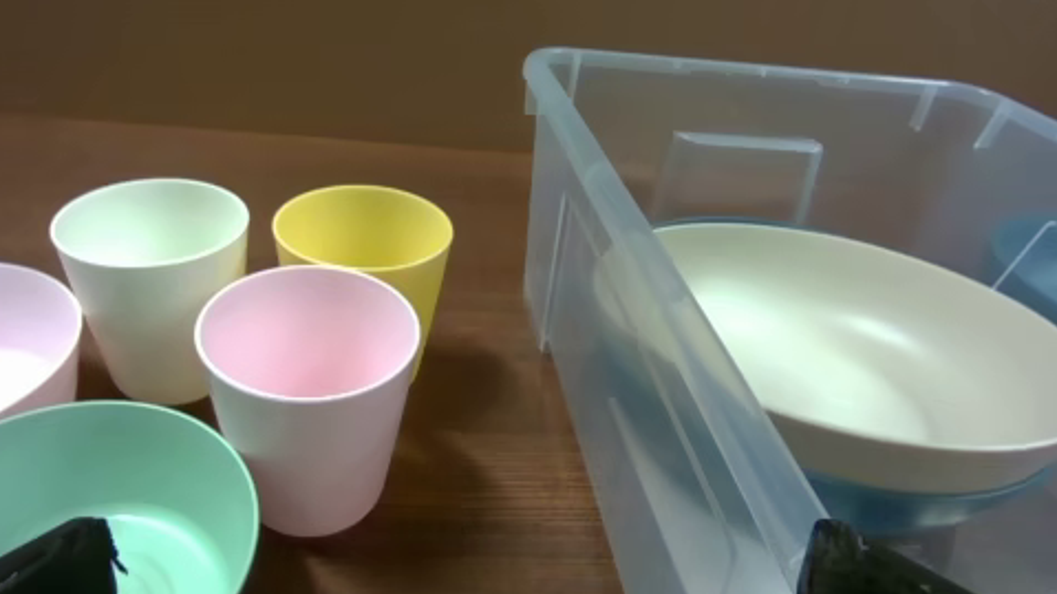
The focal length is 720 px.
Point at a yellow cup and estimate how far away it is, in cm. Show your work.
Pixel: (360, 226)
Endpoints: (294, 199), (443, 281)
Apparent size = sqrt((443 - 294)^2 + (281 - 199)^2) = 170 px
Physical size: about 7.8 cm
Distance from the camera = focal length * physical size / apparent size = 720 * 7.8 / 170 = 33.0 cm
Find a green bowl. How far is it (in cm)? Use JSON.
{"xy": [120, 462], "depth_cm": 26.2}
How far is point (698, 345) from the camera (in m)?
0.179
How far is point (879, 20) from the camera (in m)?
0.558
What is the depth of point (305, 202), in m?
0.323
